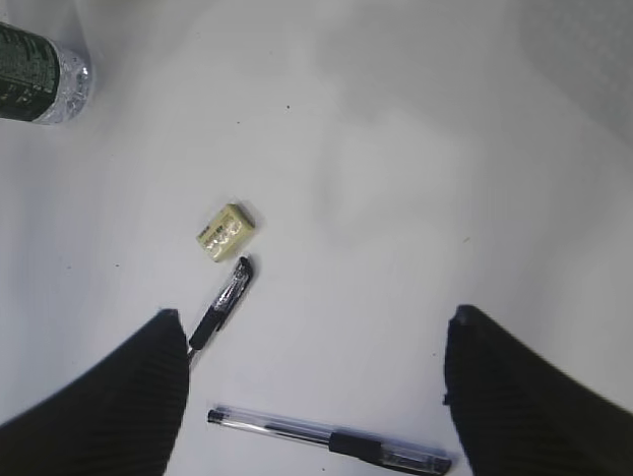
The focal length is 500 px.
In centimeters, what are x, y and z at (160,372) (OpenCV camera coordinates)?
(-3.1, 2.6, 10.0)

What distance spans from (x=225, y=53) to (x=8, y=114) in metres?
0.143

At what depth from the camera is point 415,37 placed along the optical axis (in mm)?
275

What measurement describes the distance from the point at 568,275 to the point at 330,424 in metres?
0.159

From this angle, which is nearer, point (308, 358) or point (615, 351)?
point (615, 351)

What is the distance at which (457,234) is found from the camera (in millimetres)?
272

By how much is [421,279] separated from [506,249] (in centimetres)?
4.8

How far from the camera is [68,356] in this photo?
37.8cm

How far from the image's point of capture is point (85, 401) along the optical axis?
0.079m

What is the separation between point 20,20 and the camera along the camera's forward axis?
0.382 meters

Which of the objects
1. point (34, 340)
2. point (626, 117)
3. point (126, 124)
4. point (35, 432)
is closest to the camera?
point (35, 432)

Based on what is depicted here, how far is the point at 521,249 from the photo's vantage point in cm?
26.1

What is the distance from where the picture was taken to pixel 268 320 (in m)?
0.317

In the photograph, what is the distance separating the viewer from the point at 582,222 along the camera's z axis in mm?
250

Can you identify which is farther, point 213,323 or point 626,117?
point 213,323

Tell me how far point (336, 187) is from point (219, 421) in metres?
0.169

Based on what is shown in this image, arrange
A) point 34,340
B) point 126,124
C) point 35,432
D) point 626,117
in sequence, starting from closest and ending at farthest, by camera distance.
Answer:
point 35,432 → point 626,117 → point 126,124 → point 34,340

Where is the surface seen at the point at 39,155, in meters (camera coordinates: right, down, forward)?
(-0.211, -0.063, 0.381)

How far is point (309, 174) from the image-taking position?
0.991 ft

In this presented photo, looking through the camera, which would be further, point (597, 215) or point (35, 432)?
point (597, 215)

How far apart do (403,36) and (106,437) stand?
25.9 centimetres

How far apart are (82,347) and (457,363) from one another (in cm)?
33.5

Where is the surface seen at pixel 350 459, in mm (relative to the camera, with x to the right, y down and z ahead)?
(20, 130, 302)
